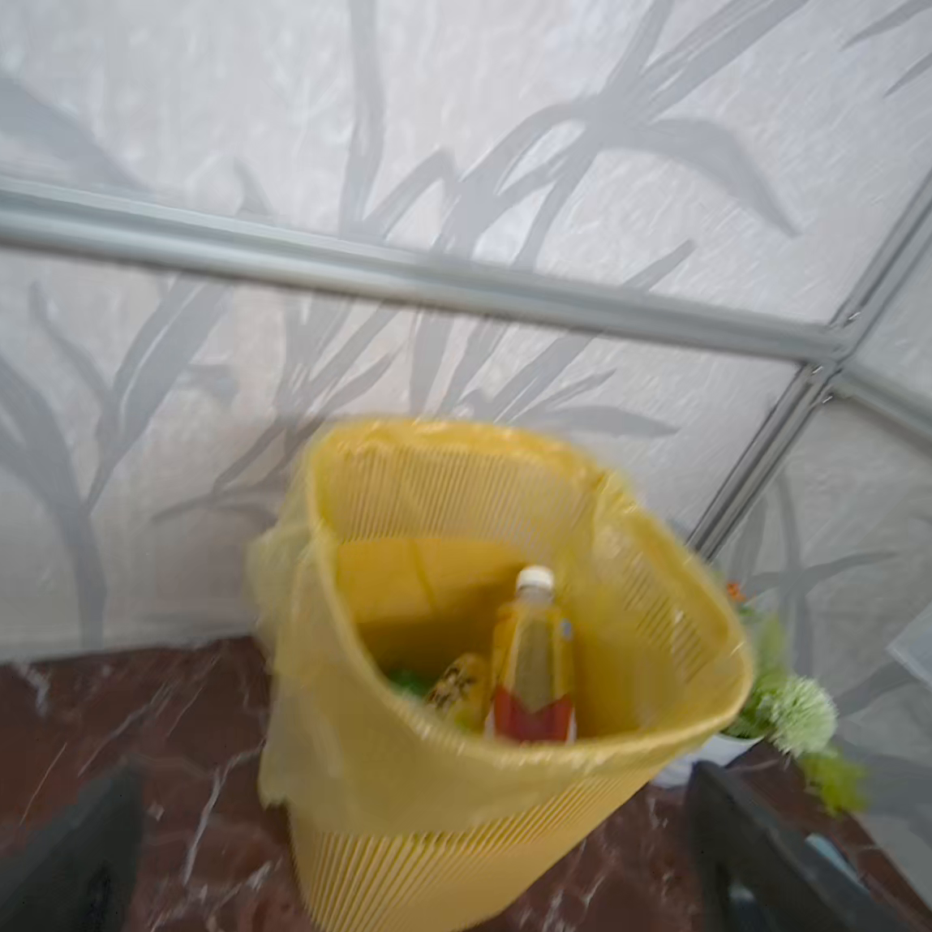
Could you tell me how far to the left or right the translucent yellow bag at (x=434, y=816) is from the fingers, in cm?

Best guess: 1.2 centimetres to the right.

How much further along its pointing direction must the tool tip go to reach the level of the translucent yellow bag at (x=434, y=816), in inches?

Estimated 3.7 inches.

